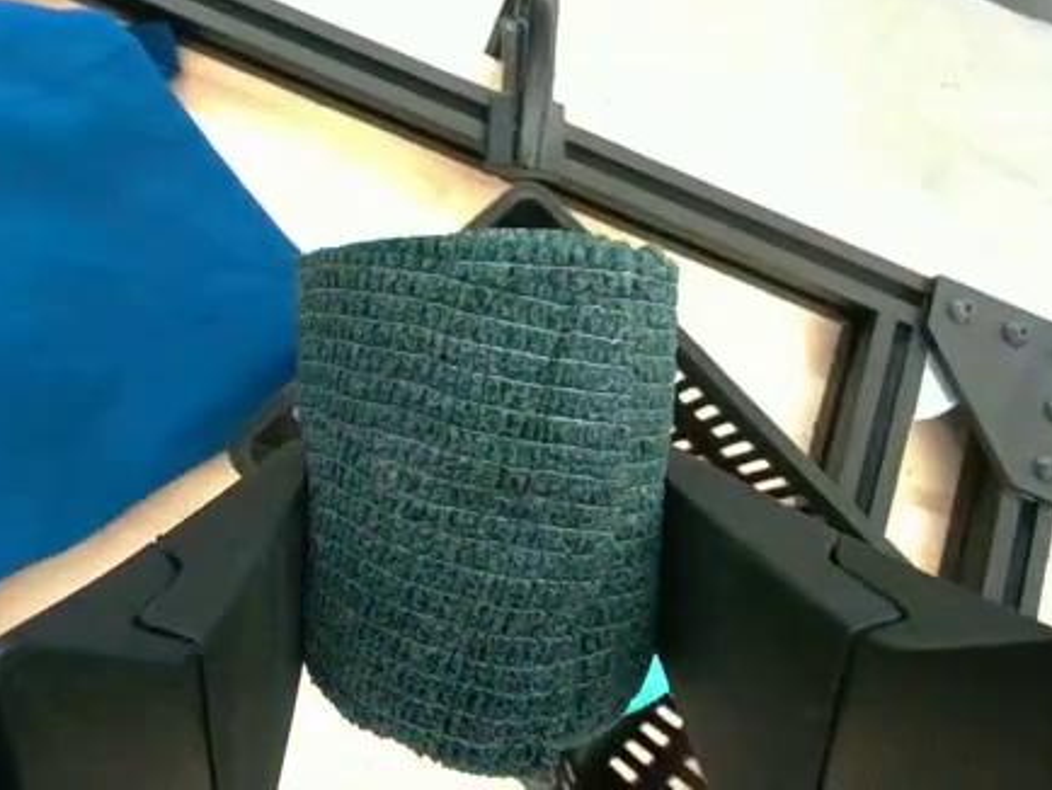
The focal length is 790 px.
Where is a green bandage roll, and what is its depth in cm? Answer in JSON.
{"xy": [483, 391], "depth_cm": 7.8}
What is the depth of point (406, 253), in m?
0.081
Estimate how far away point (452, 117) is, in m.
0.260
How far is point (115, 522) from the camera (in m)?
0.239
